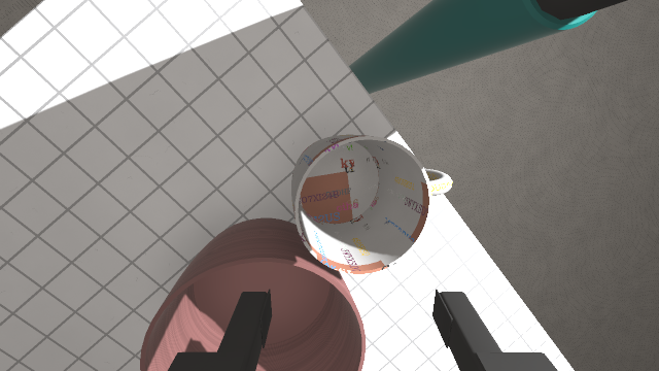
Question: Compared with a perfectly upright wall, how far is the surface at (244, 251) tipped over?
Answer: 0 degrees.

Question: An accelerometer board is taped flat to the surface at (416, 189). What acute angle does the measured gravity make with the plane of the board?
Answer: 0 degrees.

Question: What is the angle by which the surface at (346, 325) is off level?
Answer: 88 degrees.

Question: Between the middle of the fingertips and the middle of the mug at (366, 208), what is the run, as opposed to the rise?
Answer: 0.034 metres.

